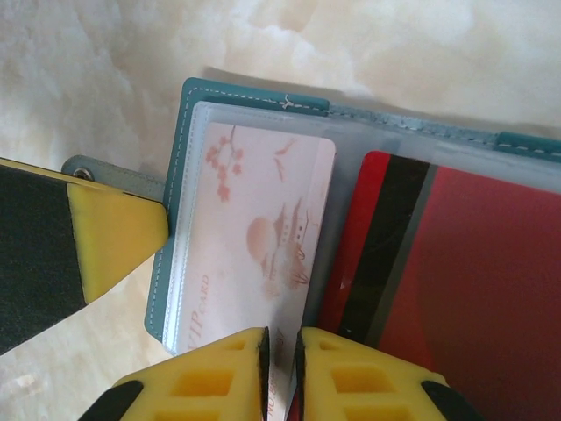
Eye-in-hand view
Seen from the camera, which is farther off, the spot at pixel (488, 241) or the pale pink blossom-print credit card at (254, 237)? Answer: The pale pink blossom-print credit card at (254, 237)
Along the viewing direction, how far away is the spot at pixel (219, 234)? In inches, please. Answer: Around 4.3 in
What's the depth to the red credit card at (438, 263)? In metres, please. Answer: Around 0.073 m
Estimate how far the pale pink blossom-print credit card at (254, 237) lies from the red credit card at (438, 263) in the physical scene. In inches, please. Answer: Around 1.9 in
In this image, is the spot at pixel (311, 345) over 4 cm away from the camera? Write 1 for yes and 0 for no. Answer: 1
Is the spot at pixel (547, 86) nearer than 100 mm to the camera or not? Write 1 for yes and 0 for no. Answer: 1
